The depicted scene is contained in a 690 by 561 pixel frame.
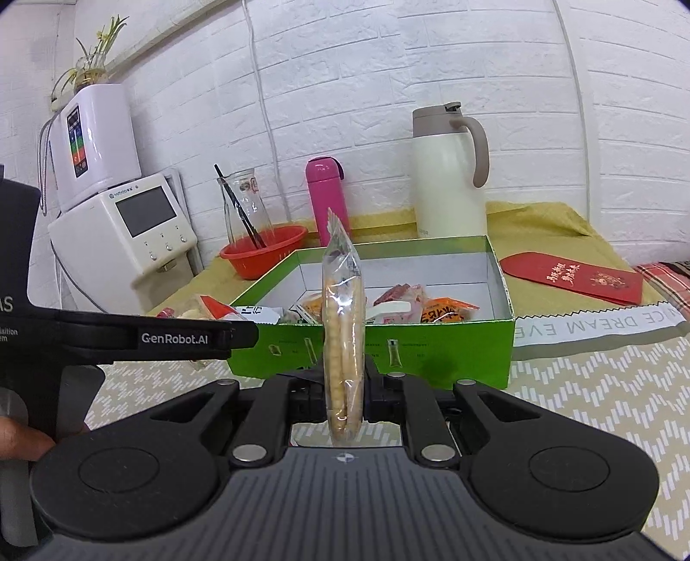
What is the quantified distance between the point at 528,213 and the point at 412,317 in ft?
1.415

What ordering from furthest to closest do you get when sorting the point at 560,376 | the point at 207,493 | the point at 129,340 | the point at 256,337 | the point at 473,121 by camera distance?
the point at 473,121, the point at 560,376, the point at 256,337, the point at 129,340, the point at 207,493

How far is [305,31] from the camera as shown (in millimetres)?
534

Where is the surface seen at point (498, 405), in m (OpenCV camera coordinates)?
(0.040, 0.033, 0.074)

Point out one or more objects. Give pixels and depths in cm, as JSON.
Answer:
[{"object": "slim cracker pack", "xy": [343, 328], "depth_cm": 9.5}, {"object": "red envelope", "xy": [574, 276], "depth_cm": 37.2}, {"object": "green box", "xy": [388, 350], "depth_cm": 25.0}, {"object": "chevron-print table", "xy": [604, 401], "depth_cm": 18.4}]

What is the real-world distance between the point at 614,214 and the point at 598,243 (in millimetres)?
157

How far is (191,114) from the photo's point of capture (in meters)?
0.673

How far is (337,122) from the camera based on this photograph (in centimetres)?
61.2

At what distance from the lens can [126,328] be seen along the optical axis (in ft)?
0.354

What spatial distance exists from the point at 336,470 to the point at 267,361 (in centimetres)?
26.6

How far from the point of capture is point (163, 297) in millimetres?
738

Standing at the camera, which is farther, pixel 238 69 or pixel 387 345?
pixel 238 69

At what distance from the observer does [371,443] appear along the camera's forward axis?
0.718 ft

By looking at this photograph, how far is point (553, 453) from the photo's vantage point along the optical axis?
0.159 feet

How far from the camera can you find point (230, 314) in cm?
23.2

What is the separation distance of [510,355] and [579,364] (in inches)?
3.60

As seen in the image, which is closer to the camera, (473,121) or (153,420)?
(153,420)

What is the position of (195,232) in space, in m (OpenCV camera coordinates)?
(-0.418, -0.132, 0.817)
